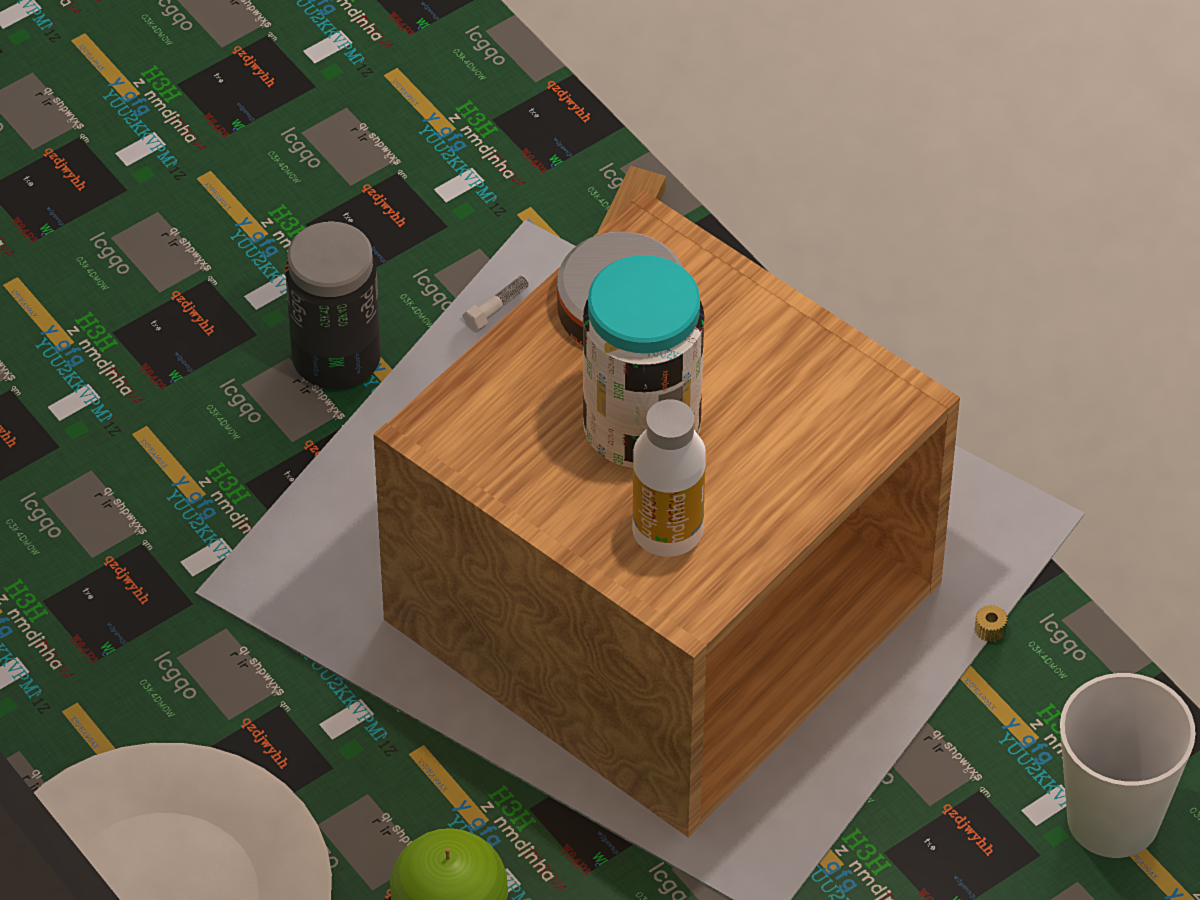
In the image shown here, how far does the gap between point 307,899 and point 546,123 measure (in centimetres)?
69.9

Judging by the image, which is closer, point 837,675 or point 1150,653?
point 837,675

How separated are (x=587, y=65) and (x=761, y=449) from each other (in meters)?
1.46

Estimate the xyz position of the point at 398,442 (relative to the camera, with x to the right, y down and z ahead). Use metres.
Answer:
(-0.131, -0.005, 3.216)

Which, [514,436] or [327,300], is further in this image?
[327,300]

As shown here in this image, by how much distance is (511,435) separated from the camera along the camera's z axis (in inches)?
126.77

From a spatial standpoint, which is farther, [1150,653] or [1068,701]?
[1150,653]

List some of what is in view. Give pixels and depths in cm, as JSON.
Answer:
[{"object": "cup", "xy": [1122, 760], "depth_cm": 329.4}, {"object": "bottle", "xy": [668, 481], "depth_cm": 309.8}]

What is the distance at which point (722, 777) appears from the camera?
329.7cm

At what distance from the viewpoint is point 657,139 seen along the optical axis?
14.979 feet

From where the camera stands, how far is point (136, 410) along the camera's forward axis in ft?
11.48

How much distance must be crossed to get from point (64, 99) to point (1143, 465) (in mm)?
1135

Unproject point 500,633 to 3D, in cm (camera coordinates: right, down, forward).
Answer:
(-6.6, 12.2, 327.9)

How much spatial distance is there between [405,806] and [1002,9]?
62.85 inches

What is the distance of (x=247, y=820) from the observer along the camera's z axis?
3283mm

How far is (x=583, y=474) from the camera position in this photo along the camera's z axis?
3.20 m

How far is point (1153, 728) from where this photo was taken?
325.9cm

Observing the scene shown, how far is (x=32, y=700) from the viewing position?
131.92 inches
